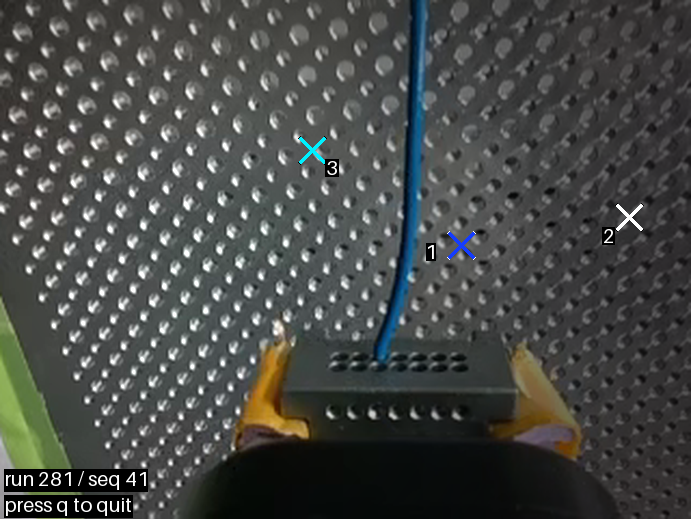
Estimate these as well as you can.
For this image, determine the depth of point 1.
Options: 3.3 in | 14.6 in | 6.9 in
14.6 in
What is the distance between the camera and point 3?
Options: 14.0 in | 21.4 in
14.0 in
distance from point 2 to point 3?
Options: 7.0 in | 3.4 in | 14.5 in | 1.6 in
7.0 in
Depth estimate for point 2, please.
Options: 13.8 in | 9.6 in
13.8 in
